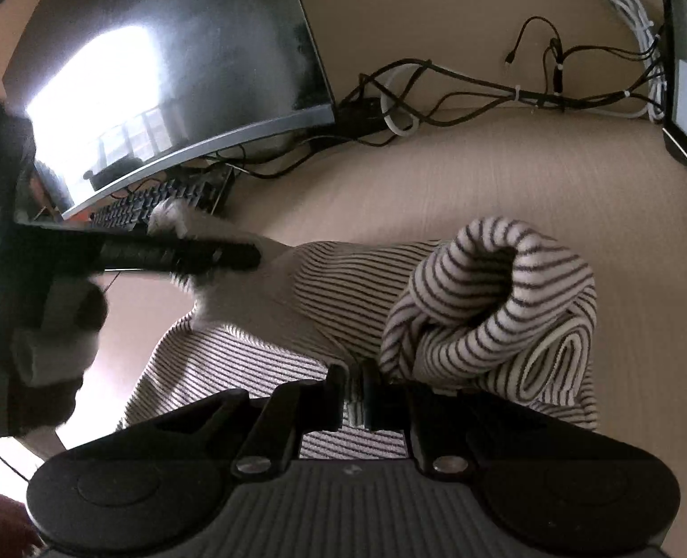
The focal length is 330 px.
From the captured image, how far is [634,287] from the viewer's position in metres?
0.156

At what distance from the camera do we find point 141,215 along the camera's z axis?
1.334 feet

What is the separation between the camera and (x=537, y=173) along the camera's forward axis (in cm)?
26.2

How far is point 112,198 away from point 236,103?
16.54 inches

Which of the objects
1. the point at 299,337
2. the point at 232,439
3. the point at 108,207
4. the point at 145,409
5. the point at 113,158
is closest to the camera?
the point at 232,439

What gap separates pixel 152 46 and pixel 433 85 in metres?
0.332

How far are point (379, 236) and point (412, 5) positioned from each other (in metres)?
0.311

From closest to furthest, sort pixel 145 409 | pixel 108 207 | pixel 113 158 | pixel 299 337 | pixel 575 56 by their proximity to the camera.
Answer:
pixel 299 337, pixel 145 409, pixel 575 56, pixel 113 158, pixel 108 207

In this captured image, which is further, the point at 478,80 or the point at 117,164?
the point at 117,164

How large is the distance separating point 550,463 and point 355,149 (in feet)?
1.316

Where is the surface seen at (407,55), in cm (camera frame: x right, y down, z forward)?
(8.0, -29.0, 35.6)

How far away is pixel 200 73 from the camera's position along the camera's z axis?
25.8cm

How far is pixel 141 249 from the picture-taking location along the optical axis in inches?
4.84

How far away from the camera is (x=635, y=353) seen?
0.131 metres

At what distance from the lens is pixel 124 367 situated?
10.40 inches

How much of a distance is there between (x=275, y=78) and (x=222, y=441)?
277 mm

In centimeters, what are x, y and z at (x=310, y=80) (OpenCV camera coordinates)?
(-2.8, -16.1, 23.7)

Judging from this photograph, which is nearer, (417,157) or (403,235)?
(403,235)

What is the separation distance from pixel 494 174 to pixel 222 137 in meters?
0.271

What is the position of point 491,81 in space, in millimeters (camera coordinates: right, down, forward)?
(186, -254, 341)

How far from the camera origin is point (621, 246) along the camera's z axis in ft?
0.590

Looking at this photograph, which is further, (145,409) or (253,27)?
(253,27)

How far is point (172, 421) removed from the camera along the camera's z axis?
0.068 metres
